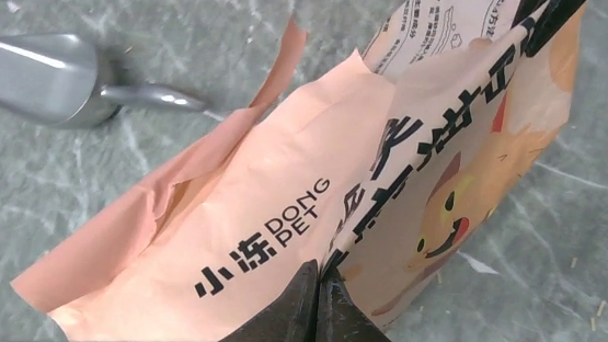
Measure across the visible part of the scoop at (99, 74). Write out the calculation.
Actual span ≈ 6.3 cm
Edge pixels: (99, 47), (99, 124)
Apparent span = 124 − 47 = 77 px
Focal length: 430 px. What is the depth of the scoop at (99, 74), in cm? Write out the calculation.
Depth = focal length × actual span / apparent span = 430 × 6.3 / 77 = 35.2 cm
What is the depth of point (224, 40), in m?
0.36
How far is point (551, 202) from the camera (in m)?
0.29
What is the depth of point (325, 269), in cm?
13.5
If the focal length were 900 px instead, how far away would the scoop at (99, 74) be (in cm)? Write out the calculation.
Depth = focal length × actual span / apparent span = 900 × 6.3 / 77 = 73.6 cm
